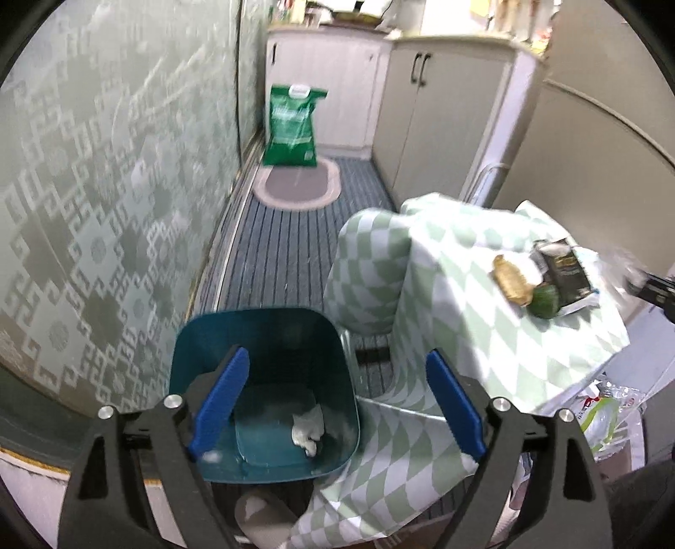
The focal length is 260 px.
Out of the point at (x=171, y=341) and the point at (x=431, y=69), the one further from the camera is the point at (x=431, y=69).
The point at (x=397, y=153) sits 95.3 centimetres from the camera.
The vector from the point at (x=431, y=452) to the point at (x=171, y=341) has a length of 43.3 centimetres.
Measured from the camera, the point at (x=271, y=183) is 106.7 centimetres away.
